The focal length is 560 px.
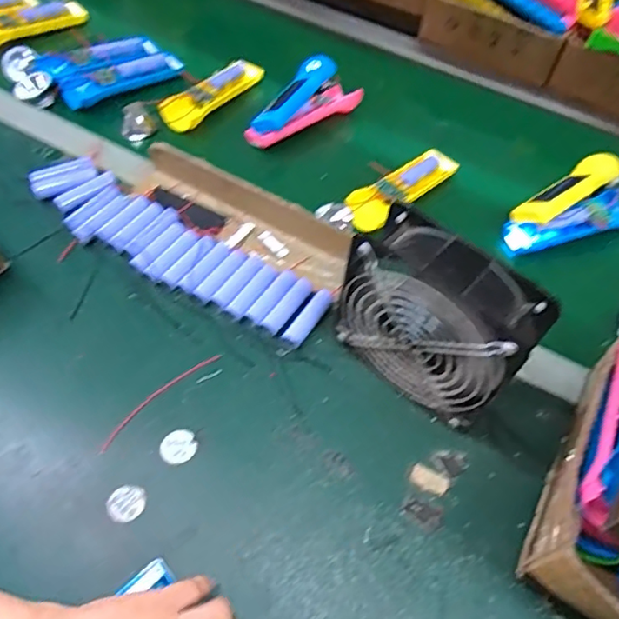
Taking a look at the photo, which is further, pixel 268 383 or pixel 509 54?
pixel 509 54

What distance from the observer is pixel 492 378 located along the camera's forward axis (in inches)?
16.18

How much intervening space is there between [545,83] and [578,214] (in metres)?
0.27

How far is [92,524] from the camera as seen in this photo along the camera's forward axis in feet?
1.38

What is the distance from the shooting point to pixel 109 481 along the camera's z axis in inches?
17.32

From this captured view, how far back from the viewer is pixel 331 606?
39.8cm

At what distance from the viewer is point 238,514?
43.0 centimetres

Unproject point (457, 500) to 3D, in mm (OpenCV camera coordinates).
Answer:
(119, 153, 446)

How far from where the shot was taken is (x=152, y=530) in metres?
0.42

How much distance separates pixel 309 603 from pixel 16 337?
13.71 inches

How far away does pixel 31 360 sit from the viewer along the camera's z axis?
50.2 centimetres

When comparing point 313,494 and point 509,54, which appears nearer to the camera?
point 313,494

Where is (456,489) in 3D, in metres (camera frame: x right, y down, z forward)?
(0.120, 0.146, 0.451)

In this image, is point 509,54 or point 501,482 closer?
point 501,482

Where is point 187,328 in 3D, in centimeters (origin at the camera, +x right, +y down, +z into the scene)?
(-11.6, 1.8, 52.6)

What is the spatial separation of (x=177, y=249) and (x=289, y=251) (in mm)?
114

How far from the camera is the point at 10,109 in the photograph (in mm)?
714

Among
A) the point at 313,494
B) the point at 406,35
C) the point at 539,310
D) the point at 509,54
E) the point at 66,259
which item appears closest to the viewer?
the point at 539,310

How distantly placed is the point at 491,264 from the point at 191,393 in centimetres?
27.2

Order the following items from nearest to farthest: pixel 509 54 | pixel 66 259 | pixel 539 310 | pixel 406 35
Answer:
pixel 539 310 < pixel 66 259 < pixel 509 54 < pixel 406 35

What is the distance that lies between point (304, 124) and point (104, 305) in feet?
1.10

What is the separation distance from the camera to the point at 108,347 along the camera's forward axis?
0.51m

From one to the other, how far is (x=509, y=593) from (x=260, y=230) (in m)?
0.40
